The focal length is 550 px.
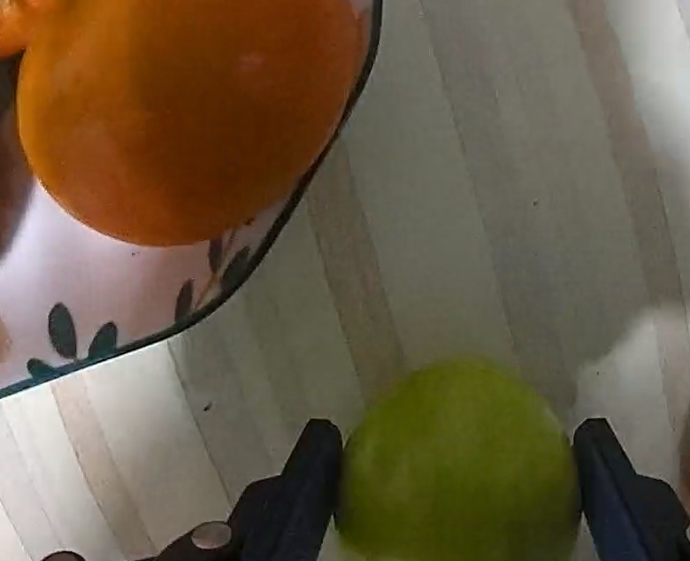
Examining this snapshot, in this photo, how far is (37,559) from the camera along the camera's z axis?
0.136 m

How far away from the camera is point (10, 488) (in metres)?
0.134

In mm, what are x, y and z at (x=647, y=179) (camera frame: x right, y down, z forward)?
(82, -29, 131)

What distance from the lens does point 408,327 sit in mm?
132

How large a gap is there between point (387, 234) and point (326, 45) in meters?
0.060

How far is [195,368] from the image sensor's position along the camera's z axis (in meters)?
0.133

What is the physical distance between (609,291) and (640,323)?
1.4cm

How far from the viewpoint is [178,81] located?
2.73 inches

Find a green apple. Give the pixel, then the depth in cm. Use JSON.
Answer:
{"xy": [459, 519], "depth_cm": 9.1}

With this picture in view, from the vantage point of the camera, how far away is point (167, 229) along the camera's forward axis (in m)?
0.085

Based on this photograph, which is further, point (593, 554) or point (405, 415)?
point (593, 554)

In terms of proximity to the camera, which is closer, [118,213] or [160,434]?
[118,213]

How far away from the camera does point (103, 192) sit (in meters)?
0.078

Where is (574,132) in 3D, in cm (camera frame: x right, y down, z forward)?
(5.9, -4.0, 13.0)

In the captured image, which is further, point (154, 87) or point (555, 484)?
point (555, 484)

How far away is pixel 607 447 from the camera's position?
0.308ft

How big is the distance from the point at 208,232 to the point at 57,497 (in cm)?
10.5

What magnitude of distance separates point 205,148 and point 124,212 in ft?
0.059
